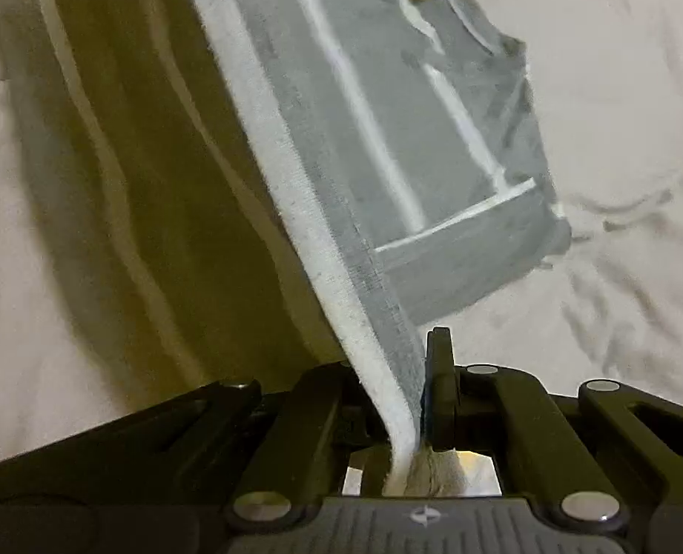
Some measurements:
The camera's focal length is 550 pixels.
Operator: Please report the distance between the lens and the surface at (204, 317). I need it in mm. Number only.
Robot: 289
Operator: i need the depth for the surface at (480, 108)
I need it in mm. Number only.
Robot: 387
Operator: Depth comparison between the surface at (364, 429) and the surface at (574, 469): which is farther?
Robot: surface at (364, 429)
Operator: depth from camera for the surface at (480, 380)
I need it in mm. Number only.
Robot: 98
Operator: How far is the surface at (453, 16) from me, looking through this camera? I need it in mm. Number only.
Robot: 392
